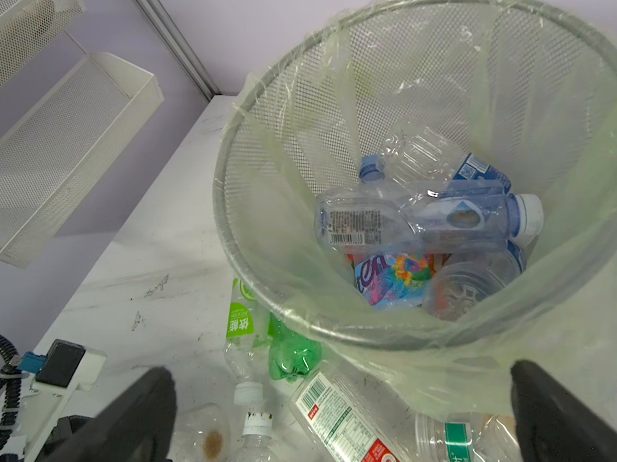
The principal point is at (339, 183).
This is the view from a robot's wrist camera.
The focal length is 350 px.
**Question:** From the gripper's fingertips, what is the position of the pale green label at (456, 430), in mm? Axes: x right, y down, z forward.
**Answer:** (111, 166, 230)

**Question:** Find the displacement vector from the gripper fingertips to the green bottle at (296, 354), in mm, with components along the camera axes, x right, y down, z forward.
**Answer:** (-46, 136, 307)

